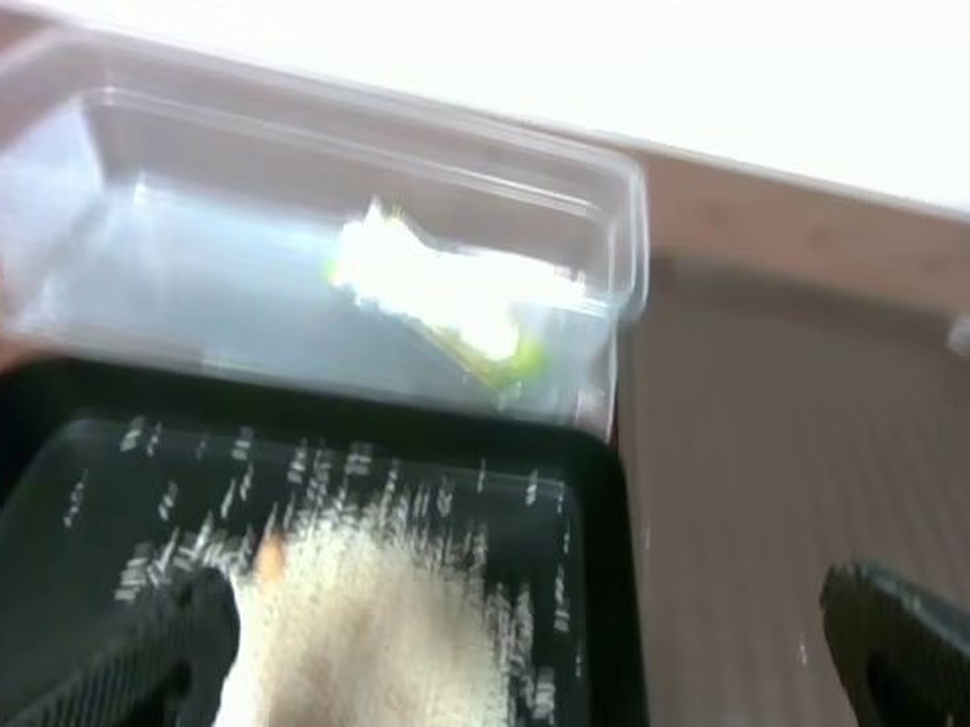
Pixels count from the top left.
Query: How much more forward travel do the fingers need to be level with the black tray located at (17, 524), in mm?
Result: 138 millimetres ahead.
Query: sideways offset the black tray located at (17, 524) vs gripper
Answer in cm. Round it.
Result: 21 centimetres left, more or less.
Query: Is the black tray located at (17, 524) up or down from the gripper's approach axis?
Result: It's down in the gripper's frame.
